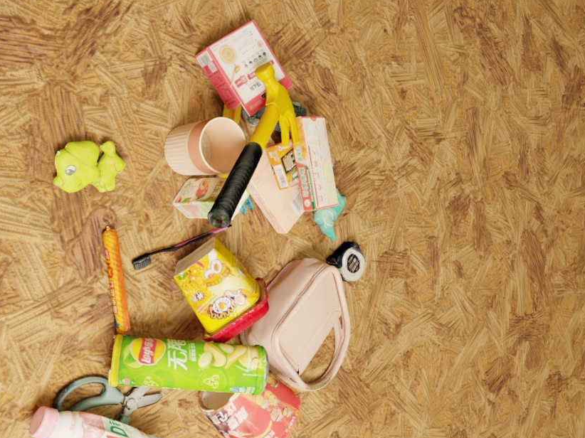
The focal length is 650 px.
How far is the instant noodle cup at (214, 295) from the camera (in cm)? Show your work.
Edge pixels: (194, 250), (247, 327)
Real size across the line of sight ≈ 14.2 cm
Apparent size = √((247 − 194)² + (327 − 250)²) = 93 px
Distance from the camera = focal length × real size / apparent size = 650 × 14.2 / 93 = 99.2 cm
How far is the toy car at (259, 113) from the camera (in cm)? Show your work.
Edge pixels: (247, 122), (307, 111)
Real size across the line of sight ≈ 10.3 cm
Apparent size = √((307 − 247)² + (122 − 111)²) = 61 px
Distance from the camera = focal length × real size / apparent size = 650 × 10.3 / 61 = 109.8 cm
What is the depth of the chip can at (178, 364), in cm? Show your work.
Edge pixels: (111, 360), (268, 369)
Real size across the line of sight ≈ 22.1 cm
Apparent size = √((268 − 111)² + (369 − 360)²) = 157 px
Distance from the camera = focal length × real size / apparent size = 650 × 22.1 / 157 = 91.5 cm
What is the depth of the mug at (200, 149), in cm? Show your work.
Edge pixels: (164, 144), (246, 144)
Real size across the line of sight ≈ 12.4 cm
Apparent size = 246 − 164 = 82 px
Distance from the camera = focal length × real size / apparent size = 650 × 12.4 / 82 = 98.3 cm
